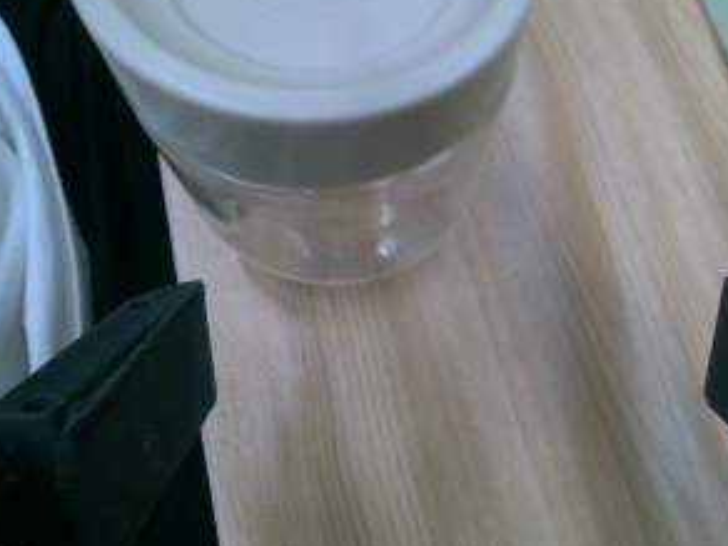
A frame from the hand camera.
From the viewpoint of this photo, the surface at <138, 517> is 7.2 cm away.
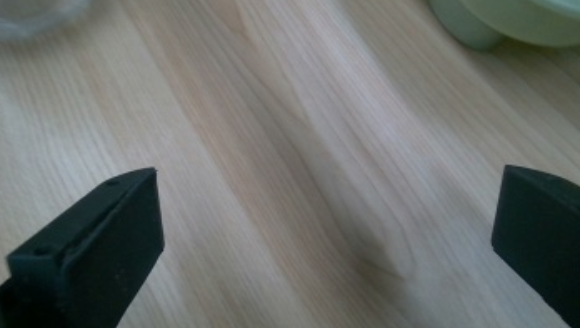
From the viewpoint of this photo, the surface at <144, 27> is 15.4 cm away.
